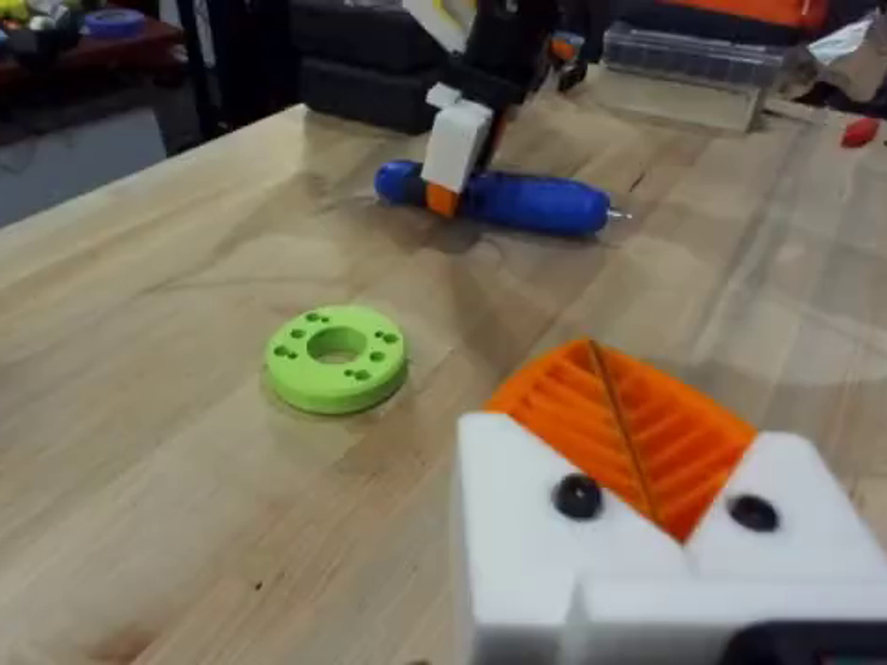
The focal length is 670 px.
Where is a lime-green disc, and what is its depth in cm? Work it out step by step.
Location: (335, 357)
Edges: (265, 359), (405, 359)
Span in the image = 405 - 265 = 140 px
True span ≈ 8.7 cm
Distance = focal length · true span / span in the image = 670 · 8.7 / 140 = 41.6 cm
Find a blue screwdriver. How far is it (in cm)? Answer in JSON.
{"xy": [557, 205], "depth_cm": 54.7}
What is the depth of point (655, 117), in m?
0.804
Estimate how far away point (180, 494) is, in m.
0.358
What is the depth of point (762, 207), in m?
0.623
